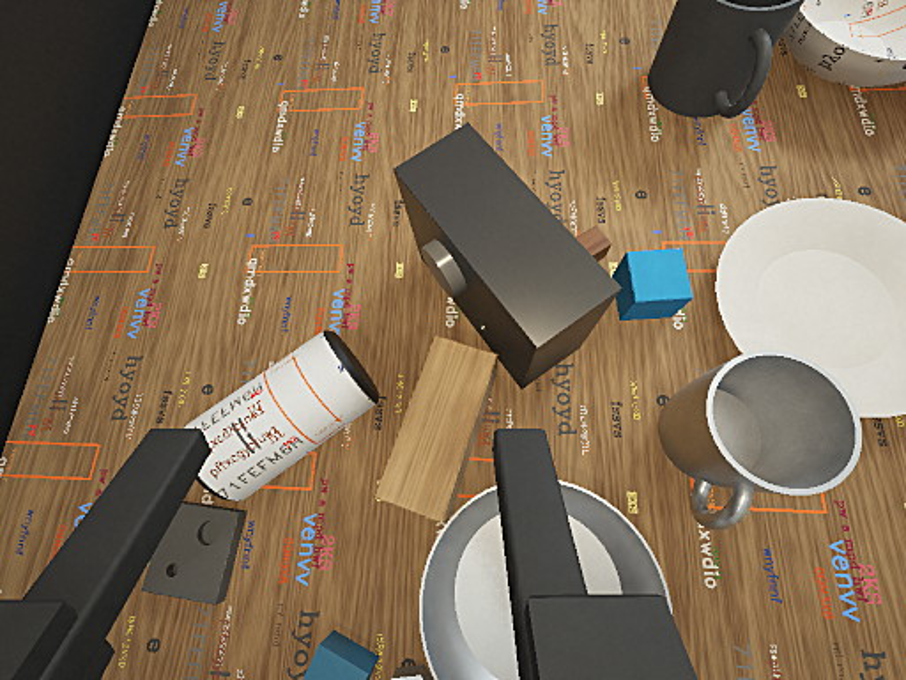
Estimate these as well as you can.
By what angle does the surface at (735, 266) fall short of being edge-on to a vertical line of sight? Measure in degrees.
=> 66
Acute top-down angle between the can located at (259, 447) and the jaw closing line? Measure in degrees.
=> 36
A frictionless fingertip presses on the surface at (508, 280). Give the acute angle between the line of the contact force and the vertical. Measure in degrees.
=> 0
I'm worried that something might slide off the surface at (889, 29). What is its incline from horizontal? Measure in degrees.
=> 33
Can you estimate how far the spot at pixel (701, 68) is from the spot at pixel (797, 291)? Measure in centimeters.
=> 19.8
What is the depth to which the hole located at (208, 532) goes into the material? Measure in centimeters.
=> 0.5
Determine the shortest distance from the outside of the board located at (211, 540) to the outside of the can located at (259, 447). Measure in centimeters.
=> 1.5
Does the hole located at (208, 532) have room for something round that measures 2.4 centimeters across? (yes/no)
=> no
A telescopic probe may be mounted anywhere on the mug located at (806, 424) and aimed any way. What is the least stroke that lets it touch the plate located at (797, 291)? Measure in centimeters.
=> 1.5
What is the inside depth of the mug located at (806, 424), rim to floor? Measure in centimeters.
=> 7.8
